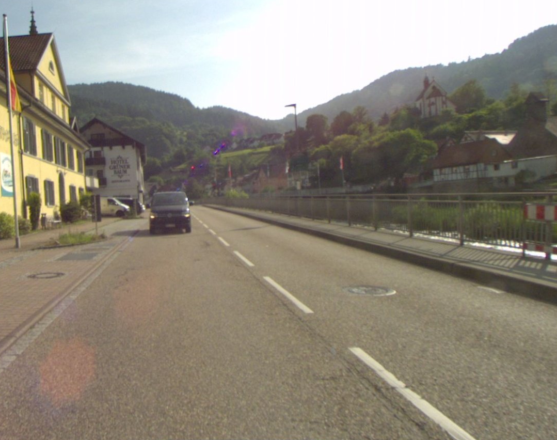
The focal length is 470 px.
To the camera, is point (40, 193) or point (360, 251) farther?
point (40, 193)

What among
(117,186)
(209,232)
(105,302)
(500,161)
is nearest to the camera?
(105,302)

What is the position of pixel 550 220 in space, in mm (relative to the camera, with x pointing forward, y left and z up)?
(9757, -4542, 9)

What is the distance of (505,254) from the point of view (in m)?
11.2

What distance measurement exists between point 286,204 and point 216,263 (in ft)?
58.6

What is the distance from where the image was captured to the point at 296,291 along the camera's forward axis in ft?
28.0

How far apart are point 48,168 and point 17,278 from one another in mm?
19752

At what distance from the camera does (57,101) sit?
31097mm

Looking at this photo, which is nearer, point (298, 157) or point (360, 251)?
point (360, 251)

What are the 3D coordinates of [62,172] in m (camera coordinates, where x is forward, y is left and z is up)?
(30.47, 15.30, 3.36)

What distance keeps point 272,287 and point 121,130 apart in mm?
58826

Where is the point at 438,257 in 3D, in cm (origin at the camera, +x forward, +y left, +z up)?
(1131, -320, -78)

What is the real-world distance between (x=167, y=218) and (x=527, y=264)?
1388cm

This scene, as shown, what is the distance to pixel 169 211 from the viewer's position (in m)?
21.6

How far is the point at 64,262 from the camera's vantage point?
1190 cm

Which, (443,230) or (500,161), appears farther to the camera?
(500,161)

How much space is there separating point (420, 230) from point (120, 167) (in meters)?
55.3

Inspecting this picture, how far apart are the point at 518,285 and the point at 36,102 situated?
24.5 meters

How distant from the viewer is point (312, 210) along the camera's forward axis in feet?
80.0

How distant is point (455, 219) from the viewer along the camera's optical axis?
1259cm

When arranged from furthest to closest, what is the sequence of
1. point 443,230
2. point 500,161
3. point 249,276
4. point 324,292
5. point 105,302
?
point 500,161 > point 443,230 > point 249,276 > point 324,292 > point 105,302

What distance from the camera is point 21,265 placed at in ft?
36.6

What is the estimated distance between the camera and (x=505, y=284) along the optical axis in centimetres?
848
